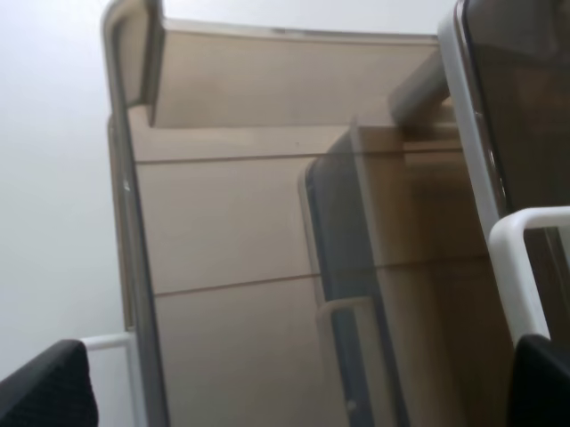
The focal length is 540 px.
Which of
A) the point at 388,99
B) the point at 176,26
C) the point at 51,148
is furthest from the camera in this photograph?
the point at 51,148

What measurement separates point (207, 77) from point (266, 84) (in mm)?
33

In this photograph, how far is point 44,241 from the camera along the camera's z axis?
1.123ft

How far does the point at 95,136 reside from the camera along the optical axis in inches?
14.38

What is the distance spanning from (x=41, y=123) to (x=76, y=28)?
0.072 meters

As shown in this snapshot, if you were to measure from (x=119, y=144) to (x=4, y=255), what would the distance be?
18.9cm

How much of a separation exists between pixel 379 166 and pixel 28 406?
0.264 metres

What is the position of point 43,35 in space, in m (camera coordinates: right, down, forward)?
(-0.164, -0.121, 0.368)

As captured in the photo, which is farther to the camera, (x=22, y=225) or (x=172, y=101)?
(x=22, y=225)

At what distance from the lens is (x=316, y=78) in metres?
0.273

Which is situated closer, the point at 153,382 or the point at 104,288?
the point at 153,382

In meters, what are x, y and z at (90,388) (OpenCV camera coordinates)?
(-0.037, 0.033, 0.103)

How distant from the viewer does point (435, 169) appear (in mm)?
336

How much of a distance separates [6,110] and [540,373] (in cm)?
35.0

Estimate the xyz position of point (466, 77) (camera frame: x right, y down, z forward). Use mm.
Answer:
(74, -57, 226)

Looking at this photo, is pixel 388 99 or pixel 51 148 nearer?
pixel 388 99

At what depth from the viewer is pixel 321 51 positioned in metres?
0.253

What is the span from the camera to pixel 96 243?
351 mm

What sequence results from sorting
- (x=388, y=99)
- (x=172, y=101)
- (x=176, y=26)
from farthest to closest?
(x=388, y=99) → (x=172, y=101) → (x=176, y=26)

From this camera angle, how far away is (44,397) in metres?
0.095

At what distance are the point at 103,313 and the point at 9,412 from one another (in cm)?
27.3

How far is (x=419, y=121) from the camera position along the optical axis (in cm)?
31.8

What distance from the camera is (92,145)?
0.363 meters
